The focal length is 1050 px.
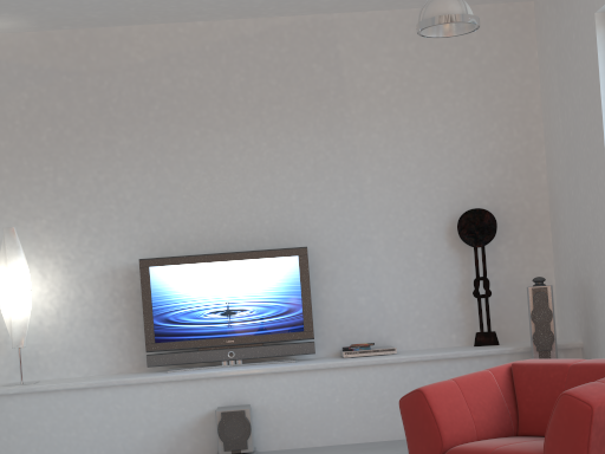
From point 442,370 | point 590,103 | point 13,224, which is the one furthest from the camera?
point 13,224

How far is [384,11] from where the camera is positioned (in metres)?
8.89

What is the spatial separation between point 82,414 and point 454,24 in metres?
4.02

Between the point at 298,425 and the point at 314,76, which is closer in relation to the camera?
the point at 298,425

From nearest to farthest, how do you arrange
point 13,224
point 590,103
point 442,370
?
point 590,103 → point 442,370 → point 13,224

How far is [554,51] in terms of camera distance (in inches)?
332

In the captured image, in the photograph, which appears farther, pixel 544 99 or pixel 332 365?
pixel 544 99

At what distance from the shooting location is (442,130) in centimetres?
884

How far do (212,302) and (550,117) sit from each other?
316 cm

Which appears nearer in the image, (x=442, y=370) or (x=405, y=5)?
(x=442, y=370)

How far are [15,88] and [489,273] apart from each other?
421cm

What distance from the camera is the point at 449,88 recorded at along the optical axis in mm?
8870

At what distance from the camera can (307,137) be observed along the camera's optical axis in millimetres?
8789

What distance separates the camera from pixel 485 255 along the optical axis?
8555 mm

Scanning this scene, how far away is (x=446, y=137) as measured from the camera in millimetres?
8840

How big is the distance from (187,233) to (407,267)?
1.85 metres

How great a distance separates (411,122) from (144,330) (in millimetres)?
2801

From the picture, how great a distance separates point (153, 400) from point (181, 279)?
1015mm

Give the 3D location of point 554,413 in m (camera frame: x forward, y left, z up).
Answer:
(4.63, -1.13, -0.83)

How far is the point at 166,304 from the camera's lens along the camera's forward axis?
8.41 m

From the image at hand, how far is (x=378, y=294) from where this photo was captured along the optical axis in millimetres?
8731

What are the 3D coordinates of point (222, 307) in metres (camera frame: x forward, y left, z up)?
(8.43, 0.64, -0.65)

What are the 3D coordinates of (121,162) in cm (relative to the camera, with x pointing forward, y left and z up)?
(872, 149, 53)
